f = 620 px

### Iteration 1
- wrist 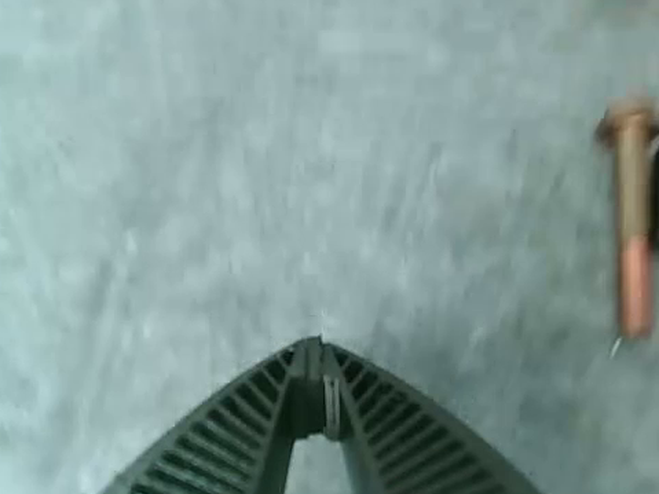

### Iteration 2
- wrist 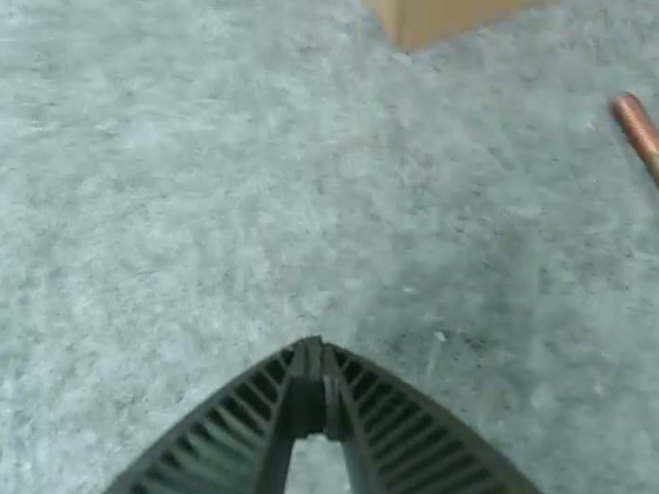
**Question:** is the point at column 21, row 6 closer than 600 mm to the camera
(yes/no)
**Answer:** yes

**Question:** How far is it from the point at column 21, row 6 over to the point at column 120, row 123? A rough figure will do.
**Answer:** around 75 mm

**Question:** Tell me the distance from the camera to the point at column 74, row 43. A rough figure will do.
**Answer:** around 259 mm

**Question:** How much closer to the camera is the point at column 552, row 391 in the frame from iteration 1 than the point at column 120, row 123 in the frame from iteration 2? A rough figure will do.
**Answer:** 69 mm

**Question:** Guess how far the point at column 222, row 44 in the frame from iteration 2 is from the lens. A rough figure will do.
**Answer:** around 256 mm

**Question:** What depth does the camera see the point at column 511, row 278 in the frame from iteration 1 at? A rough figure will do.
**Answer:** around 188 mm

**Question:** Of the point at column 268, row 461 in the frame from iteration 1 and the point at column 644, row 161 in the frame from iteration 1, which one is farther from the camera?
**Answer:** the point at column 644, row 161 in the frame from iteration 1

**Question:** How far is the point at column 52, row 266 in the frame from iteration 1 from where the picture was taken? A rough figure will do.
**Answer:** around 190 mm

